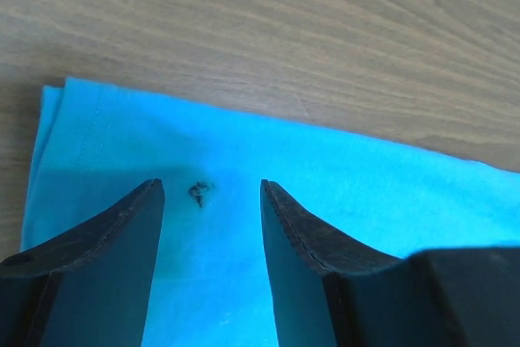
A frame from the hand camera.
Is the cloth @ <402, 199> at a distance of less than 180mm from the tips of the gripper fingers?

yep

